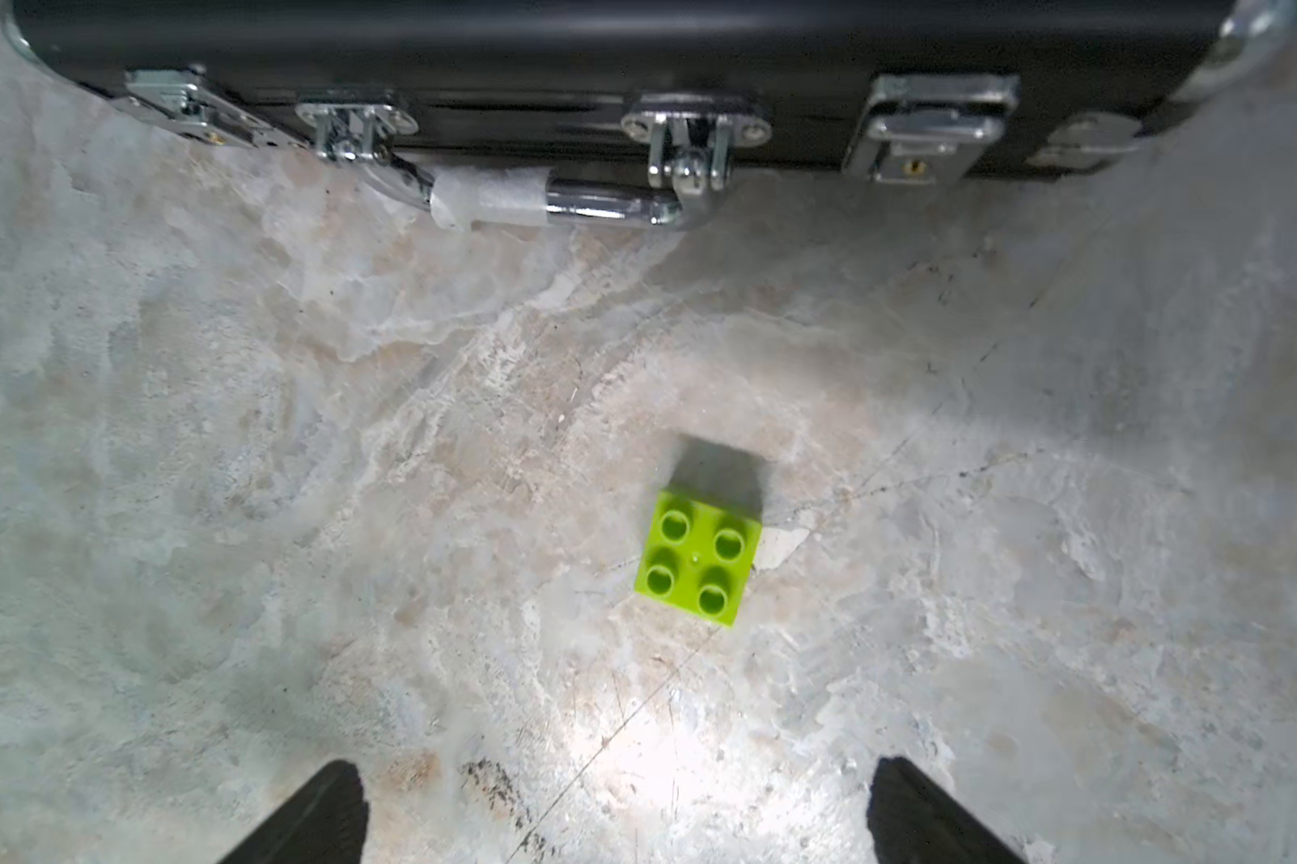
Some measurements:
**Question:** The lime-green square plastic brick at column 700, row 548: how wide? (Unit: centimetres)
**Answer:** 3.1

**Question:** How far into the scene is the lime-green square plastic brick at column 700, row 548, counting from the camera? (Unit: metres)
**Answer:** 0.160

